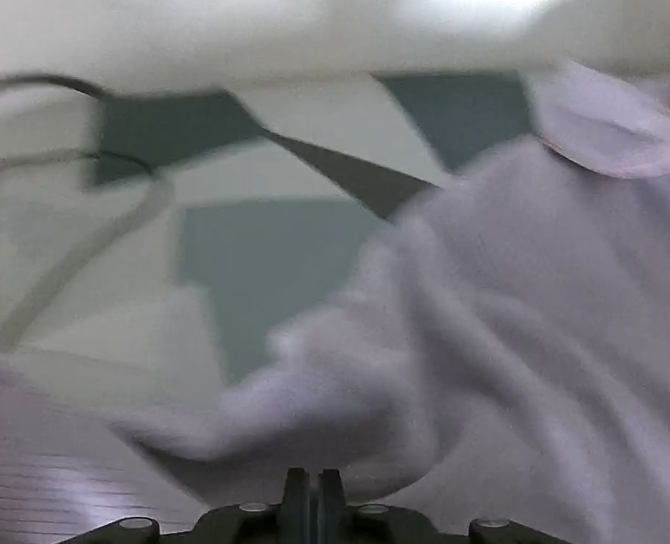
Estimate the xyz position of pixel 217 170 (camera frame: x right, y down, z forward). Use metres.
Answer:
(-0.058, -0.051, 0.268)

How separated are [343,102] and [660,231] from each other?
18.4 cm

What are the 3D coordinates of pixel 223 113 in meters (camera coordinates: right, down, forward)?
(-0.062, -0.091, 0.301)

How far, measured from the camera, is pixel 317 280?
231mm

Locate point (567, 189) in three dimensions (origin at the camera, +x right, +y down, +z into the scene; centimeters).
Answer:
(10.0, -3.9, 22.4)

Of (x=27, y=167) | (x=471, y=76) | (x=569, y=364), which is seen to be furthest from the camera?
(x=471, y=76)

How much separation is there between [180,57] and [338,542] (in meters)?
0.314

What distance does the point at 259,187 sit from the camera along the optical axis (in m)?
0.261

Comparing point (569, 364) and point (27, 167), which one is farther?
point (27, 167)

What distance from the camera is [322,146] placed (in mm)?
280

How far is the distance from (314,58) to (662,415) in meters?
0.293

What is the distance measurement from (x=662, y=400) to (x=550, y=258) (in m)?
0.068

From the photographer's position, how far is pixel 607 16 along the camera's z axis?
1.161 feet

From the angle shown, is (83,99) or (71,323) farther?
(83,99)

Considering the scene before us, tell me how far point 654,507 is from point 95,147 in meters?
0.307

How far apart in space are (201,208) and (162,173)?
0.036 metres

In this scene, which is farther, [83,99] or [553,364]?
[83,99]

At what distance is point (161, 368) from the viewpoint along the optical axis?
201mm

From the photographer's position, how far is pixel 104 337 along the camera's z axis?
8.09 inches

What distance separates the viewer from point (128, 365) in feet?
0.654

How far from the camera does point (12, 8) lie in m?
0.264

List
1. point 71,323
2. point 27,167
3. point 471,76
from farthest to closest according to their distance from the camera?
point 471,76, point 27,167, point 71,323

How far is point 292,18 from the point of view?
32.4 centimetres
